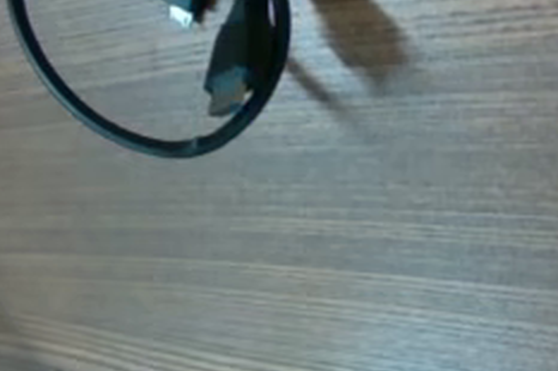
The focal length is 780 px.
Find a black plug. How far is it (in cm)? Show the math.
Location: (245, 39)
Edges: (218, 33), (273, 58)
Span in the image = sqrt((273 - 218)**2 + (58 - 33)**2) = 60 px
Actual span ~ 1.9 cm
Depth = focal length * actual span / span in the image = 780 * 1.9 / 60 = 24.7 cm
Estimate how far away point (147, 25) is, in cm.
30.3
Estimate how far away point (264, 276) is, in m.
0.32
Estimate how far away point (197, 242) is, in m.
0.33
